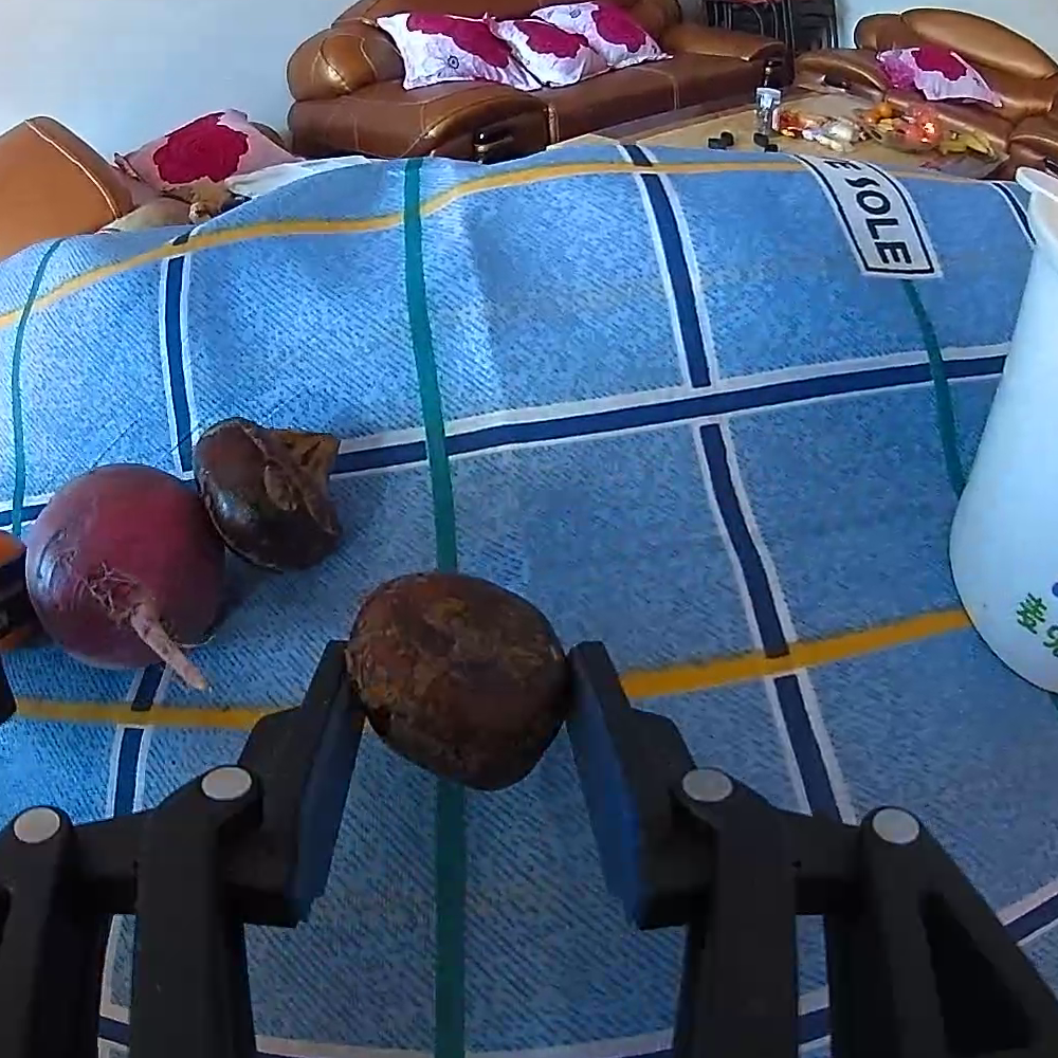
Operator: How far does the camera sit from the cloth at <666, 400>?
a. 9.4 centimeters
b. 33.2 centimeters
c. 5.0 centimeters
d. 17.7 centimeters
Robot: d. 17.7 centimeters
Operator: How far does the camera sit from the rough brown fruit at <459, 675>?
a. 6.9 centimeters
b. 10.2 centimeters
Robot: b. 10.2 centimeters
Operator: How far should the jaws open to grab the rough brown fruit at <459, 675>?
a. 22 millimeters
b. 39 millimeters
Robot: b. 39 millimeters
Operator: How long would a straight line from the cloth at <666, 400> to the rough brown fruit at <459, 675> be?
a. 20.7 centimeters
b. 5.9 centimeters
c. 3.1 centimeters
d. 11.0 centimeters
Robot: d. 11.0 centimeters
